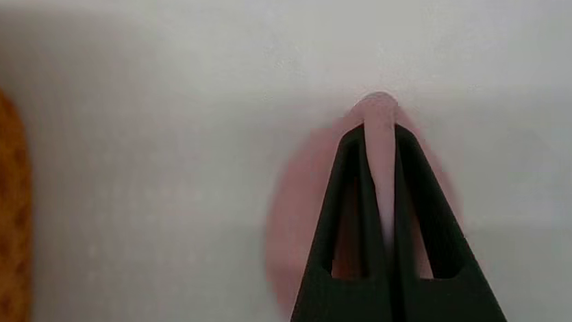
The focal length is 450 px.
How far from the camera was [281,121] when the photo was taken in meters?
0.192

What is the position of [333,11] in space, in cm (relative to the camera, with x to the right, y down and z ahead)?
(2.1, -6.4, 19.0)

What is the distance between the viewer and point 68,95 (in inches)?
7.02

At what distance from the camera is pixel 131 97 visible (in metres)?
0.182

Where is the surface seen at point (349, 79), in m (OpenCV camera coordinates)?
(0.028, -0.035, 0.194)

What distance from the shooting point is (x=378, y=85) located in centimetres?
19.5

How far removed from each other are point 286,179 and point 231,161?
25mm

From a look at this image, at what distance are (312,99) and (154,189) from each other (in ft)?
0.255

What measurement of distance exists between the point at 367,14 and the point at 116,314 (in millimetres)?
171

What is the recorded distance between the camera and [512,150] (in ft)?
0.685

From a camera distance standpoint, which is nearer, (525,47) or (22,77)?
(22,77)

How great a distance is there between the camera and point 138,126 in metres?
0.184

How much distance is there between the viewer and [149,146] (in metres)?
0.186

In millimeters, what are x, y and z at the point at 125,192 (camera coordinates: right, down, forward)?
(-68, 13, 186)

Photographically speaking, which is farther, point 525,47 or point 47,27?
point 525,47

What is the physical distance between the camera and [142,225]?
18.9cm

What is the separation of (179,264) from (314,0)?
0.420 feet

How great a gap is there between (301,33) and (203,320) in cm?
13.4

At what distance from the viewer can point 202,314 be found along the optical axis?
197mm

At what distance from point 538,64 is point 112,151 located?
0.200 m
